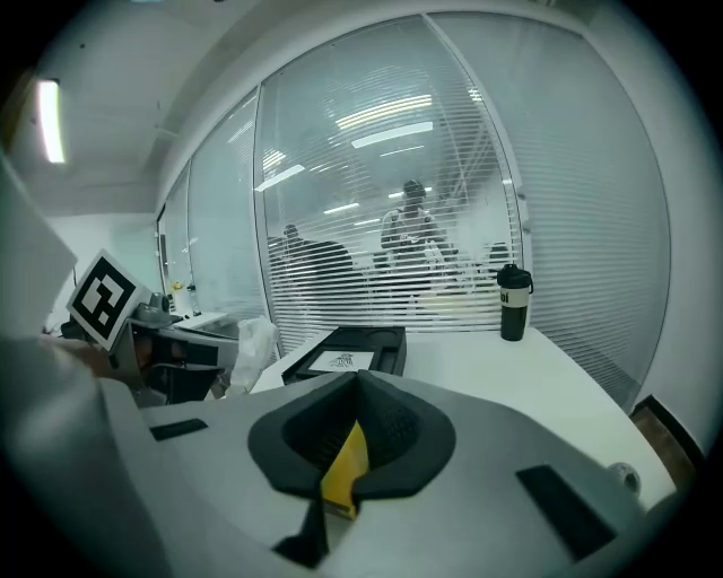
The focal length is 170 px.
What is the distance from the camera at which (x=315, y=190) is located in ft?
2.030

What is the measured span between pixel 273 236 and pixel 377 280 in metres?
0.529

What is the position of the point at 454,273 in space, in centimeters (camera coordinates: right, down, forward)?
(29.4, -3.9, 50.4)

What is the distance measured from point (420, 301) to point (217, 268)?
1254mm

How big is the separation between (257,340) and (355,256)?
495mm

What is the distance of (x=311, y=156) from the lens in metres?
0.599

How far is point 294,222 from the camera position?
2.225ft

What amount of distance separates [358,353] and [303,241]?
52.6 centimetres

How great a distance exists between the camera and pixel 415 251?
53.7 centimetres

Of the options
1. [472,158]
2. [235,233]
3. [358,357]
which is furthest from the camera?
[235,233]

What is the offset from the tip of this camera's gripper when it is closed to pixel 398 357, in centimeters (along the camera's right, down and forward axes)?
(7.9, 9.1, 21.8)

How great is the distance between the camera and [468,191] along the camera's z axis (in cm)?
44.5

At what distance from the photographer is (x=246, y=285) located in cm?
84.2

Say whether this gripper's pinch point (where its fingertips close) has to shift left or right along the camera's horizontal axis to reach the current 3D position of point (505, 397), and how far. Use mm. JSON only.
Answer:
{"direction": "right", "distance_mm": 264}

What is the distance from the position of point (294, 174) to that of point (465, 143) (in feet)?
2.221

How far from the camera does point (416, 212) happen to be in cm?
51.5

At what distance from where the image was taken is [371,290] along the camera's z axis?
2.008 ft

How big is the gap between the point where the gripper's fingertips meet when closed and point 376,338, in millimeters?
307

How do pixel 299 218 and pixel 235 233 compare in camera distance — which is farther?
pixel 235 233

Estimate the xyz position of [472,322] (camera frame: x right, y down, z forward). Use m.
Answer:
(0.364, 0.121, 0.501)

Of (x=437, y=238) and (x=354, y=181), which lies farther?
(x=354, y=181)

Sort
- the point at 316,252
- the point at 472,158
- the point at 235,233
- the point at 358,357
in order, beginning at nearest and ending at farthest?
the point at 358,357
the point at 472,158
the point at 316,252
the point at 235,233

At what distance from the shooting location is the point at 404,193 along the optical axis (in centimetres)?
51.5

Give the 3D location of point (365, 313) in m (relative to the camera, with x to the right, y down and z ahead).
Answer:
(0.011, 0.103, 0.634)

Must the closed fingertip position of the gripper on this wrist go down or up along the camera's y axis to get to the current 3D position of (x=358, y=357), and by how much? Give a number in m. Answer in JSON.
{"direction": "down", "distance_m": 0.091}

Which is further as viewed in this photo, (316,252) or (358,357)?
(316,252)

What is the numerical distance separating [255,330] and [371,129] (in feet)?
2.393
